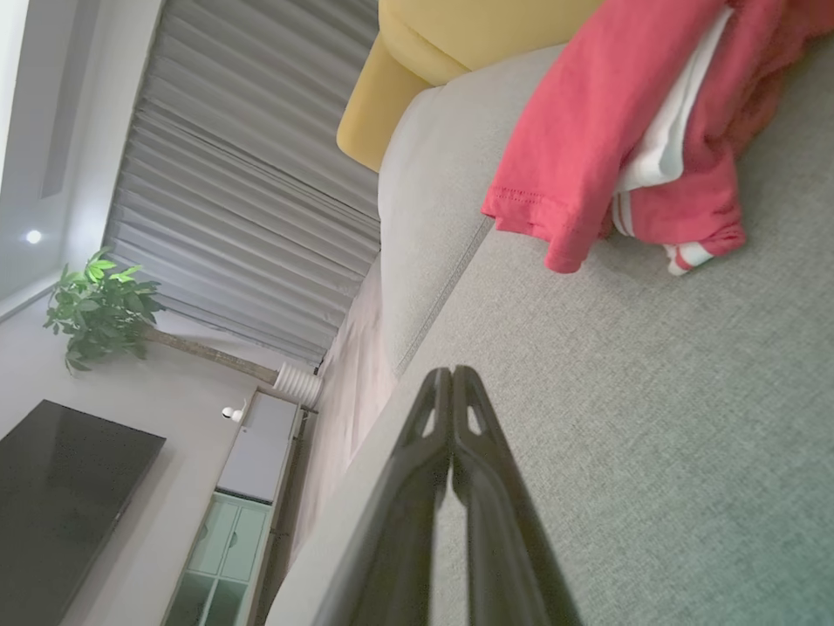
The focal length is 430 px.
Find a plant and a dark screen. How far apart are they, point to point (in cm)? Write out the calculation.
Plant: at (97, 312), depth ≈ 292.4 cm
Dark screen: at (20, 495), depth ≈ 196.8 cm
Gap in the image plane ≈ 102.6 cm
Depth gap = 292.4 - 196.8 = 95.6 cm
Straight-line distance = √(gap in the image plane² + depth gap²) = √(102.6² + 95.6²) = 140.2 cm
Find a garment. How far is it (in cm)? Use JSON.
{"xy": [611, 129], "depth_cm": 16.5}
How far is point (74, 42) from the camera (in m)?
2.491
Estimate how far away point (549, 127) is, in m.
0.224
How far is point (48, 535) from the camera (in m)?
1.897
